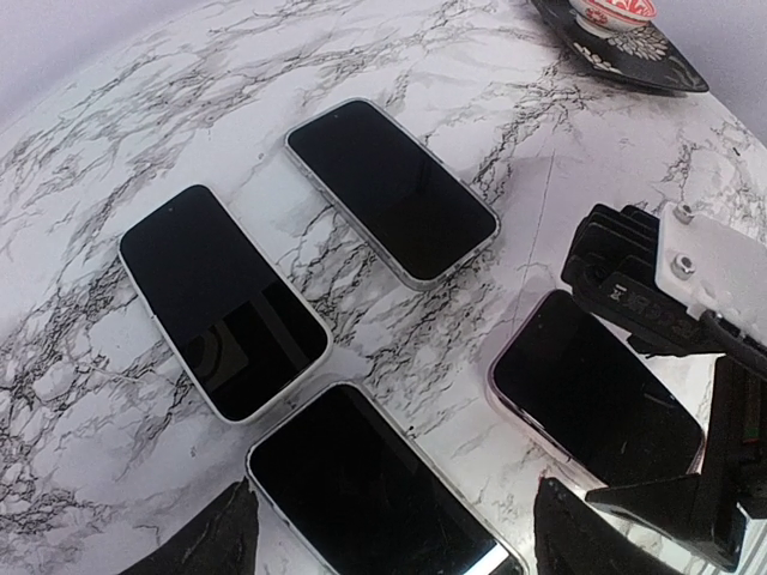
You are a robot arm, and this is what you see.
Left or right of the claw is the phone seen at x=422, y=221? right
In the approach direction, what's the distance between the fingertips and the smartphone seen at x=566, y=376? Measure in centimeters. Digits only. 10.2
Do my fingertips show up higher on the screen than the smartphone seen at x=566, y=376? no
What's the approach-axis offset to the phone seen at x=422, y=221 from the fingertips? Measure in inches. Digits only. 6.9
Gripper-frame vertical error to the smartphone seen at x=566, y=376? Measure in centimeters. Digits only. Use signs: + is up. -3.6
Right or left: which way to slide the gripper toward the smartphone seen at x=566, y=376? right
